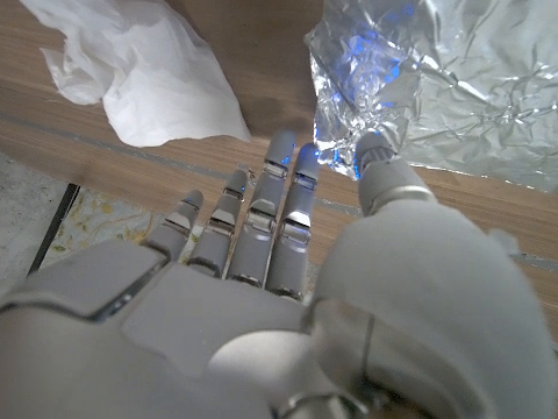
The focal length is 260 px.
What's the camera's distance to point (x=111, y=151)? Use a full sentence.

In this image, the depth of point (x=111, y=151) is roughly 344 mm.

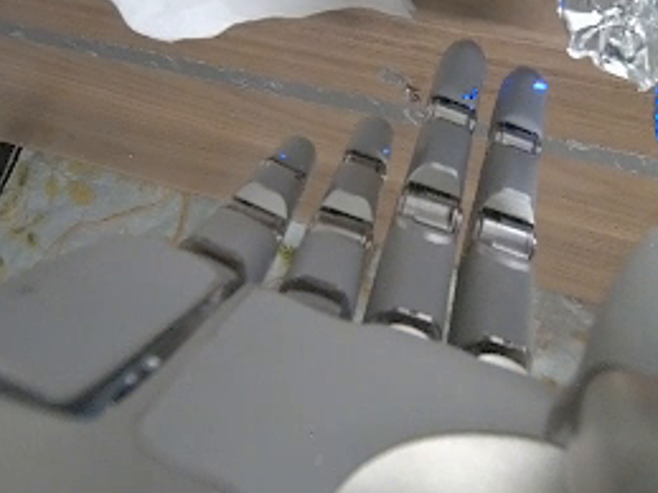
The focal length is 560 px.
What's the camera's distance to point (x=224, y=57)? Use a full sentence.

In this image, the depth of point (x=224, y=57) is roughly 309 mm.

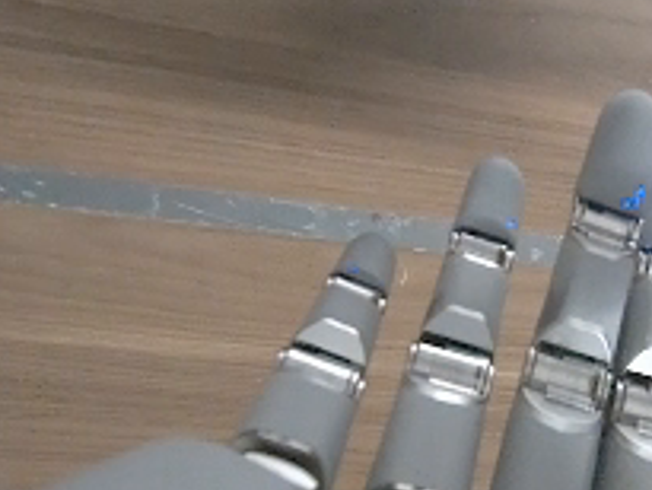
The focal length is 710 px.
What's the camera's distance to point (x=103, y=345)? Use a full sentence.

In this image, the depth of point (x=103, y=345) is roughly 395 mm.

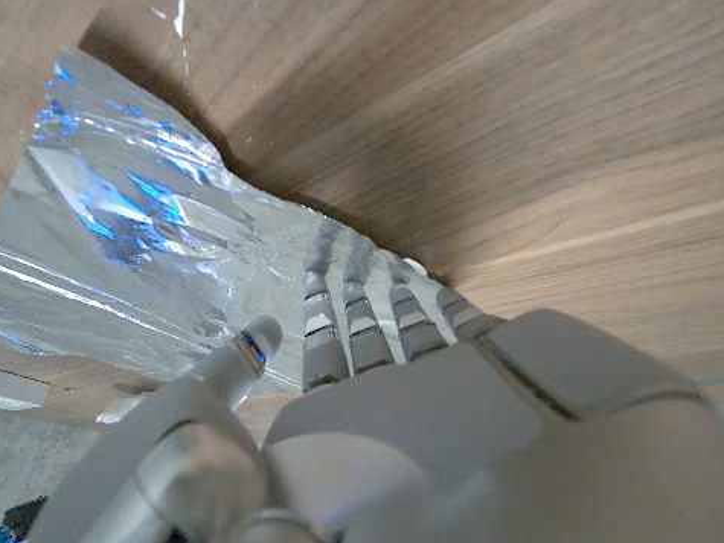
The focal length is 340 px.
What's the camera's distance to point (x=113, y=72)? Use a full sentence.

In this image, the depth of point (x=113, y=72) is roughly 105 mm.

